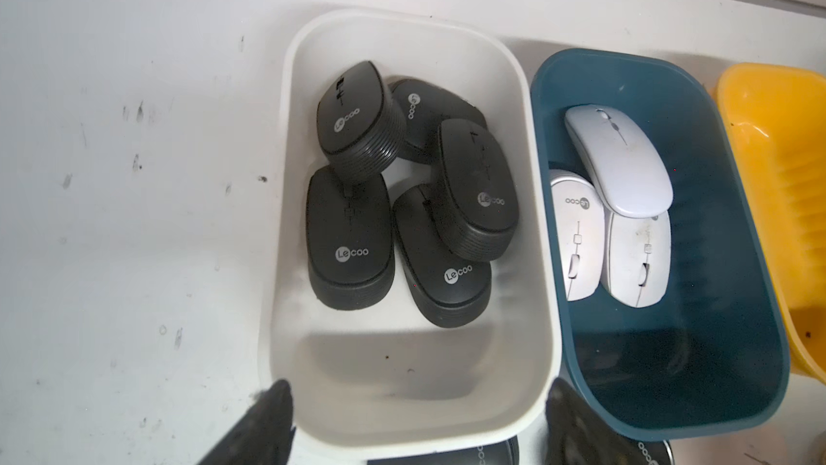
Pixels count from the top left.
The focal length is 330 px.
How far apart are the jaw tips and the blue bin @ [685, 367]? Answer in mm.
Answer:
~272mm
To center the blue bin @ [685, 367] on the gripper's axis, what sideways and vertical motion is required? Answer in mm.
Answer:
210mm to the right; 131mm down
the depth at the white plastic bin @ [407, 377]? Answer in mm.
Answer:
~226mm
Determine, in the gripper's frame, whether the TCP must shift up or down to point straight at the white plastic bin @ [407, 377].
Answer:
down
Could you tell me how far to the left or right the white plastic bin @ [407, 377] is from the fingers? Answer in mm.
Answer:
7mm to the left
